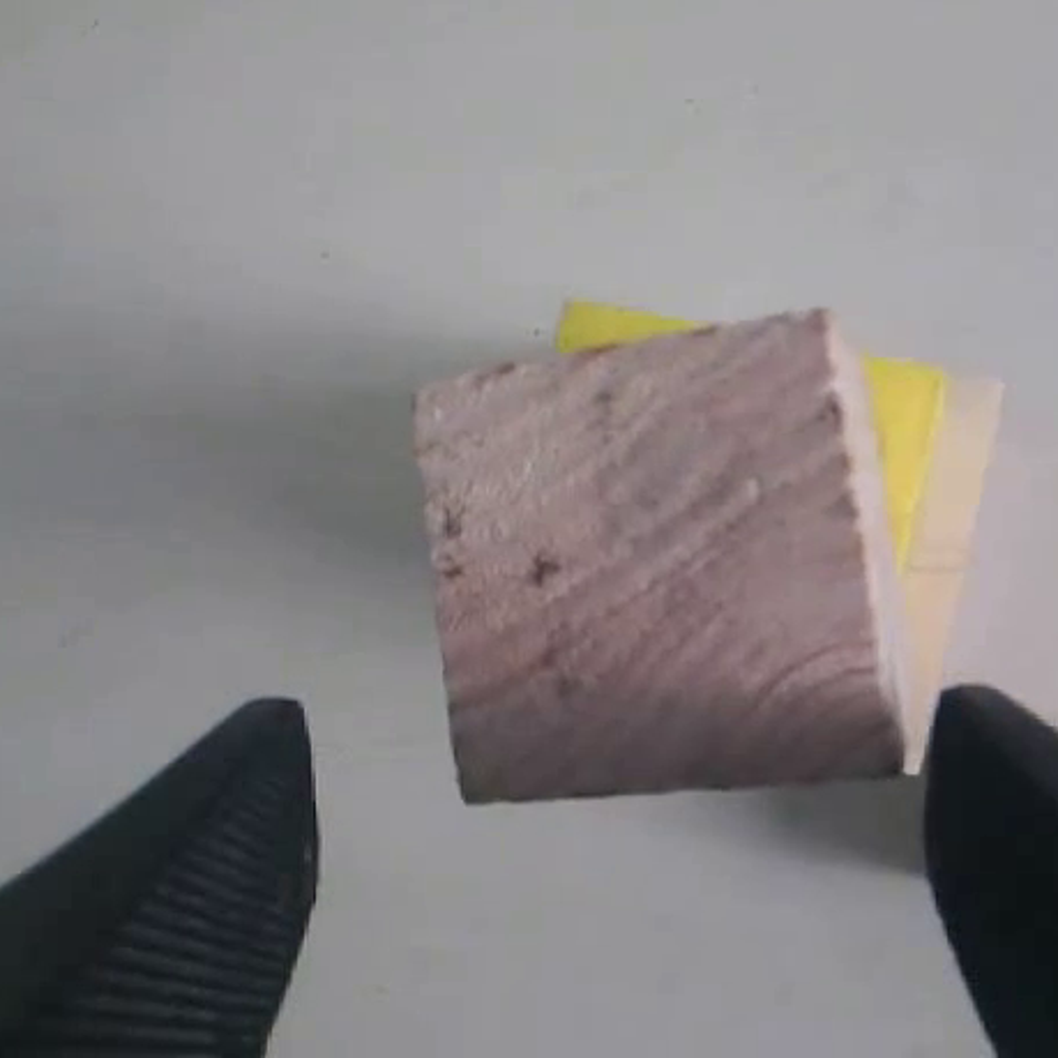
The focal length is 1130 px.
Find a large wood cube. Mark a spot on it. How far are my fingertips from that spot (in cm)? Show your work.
Where the fingertips would meet: pixel (621, 779), depth ≈ 12.0 cm
Large wood cube: pixel (669, 607), depth ≈ 12.0 cm
Ahead = object depth − fingertip depth = 12.0 − 12.0 = 0.0 cm
Right of the fingertips ≈ 0.5 cm
Down from the fingertips ≈ -1.8 cm
Total distance = √(ahead² + right² + down²) = √(0.0² + 0.5² + (-1.8)²) = 1.9 cm
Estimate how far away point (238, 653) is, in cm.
35.7
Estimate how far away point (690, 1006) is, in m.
0.31
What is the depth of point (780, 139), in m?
0.31
